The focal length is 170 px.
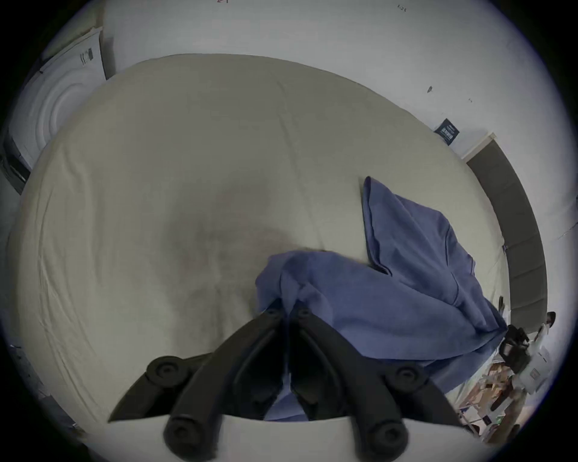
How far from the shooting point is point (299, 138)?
22.0 centimetres

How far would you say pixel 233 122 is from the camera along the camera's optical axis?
204 millimetres

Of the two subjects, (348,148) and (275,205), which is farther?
(348,148)

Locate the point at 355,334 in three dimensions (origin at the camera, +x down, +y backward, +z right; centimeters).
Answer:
(10.4, -14.6, 6.7)

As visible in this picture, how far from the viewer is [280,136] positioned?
0.698ft

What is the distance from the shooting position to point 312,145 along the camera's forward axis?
0.726 ft

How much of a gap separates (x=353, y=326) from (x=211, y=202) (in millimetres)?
188

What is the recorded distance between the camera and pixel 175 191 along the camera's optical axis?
14.8 cm

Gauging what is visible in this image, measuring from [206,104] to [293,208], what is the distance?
0.781 ft

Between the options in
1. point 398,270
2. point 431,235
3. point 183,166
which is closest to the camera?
point 183,166

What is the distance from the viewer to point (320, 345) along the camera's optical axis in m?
0.063

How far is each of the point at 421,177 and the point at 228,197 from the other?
1.245ft

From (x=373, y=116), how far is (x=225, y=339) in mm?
523

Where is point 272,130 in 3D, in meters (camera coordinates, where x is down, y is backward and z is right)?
(-0.143, -0.214, -0.024)

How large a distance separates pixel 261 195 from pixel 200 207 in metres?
0.062

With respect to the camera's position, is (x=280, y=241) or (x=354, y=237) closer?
(x=280, y=241)

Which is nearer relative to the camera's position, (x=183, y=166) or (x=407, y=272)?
(x=183, y=166)

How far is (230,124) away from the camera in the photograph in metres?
0.201

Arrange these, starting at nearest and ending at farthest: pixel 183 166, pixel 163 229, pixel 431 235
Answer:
pixel 163 229 → pixel 183 166 → pixel 431 235

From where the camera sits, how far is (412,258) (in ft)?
0.609

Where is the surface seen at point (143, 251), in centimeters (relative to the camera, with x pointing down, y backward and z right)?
(1.8, -12.0, -13.5)

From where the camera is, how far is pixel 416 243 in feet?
0.638

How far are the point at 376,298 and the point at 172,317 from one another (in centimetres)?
19.7
